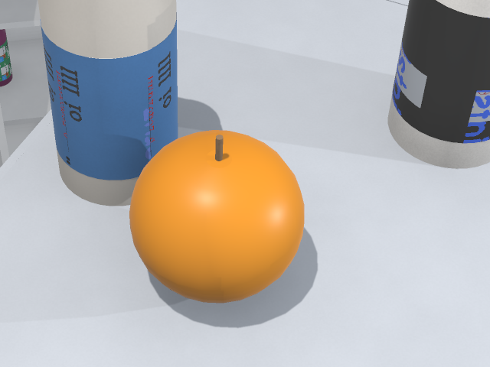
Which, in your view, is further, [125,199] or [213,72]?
[213,72]

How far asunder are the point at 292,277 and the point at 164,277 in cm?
5.8

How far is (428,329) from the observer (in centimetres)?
38.5

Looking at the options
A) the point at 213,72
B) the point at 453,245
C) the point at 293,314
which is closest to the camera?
the point at 293,314

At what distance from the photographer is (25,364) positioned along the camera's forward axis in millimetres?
368

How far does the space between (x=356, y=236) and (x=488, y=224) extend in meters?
0.054

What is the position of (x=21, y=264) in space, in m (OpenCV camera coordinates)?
(-0.085, 0.031, 0.399)

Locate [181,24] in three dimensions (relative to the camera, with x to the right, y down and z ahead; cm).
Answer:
(-3.1, -7.7, 50.6)

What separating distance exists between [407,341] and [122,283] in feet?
0.352

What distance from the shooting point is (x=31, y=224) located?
0.413m

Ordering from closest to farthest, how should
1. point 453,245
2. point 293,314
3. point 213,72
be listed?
point 293,314
point 453,245
point 213,72

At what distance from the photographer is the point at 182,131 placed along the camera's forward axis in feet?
1.487

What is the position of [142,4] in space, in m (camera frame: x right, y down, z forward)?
(-0.035, -0.061, 0.360)

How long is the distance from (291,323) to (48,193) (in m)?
0.115

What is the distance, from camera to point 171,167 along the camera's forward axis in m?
0.361

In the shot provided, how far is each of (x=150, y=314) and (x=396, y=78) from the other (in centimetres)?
14.6

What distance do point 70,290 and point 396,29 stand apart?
215 mm

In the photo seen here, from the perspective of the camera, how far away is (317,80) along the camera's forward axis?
0.480 metres

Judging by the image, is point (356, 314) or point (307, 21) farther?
point (307, 21)

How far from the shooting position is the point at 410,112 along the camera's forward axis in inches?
17.14

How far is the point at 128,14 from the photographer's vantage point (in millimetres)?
358

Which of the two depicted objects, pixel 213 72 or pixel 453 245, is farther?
pixel 213 72

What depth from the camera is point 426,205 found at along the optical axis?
428 mm
